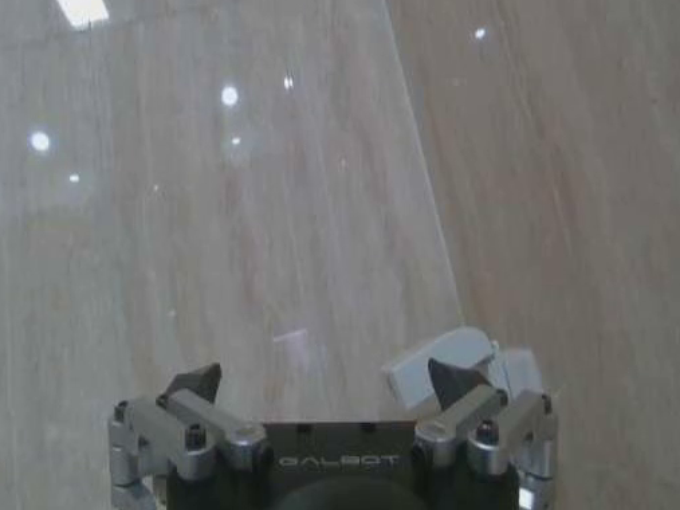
The surface at [640, 301] appears at a camera distance of 14.3 inches.
The surface at [585, 393] appears at a camera distance of 17.5 inches.
The surface at [2, 199] appears at a camera distance of 23.0 inches.
The surface at [500, 167] appears at a camera distance of 20.1 inches.
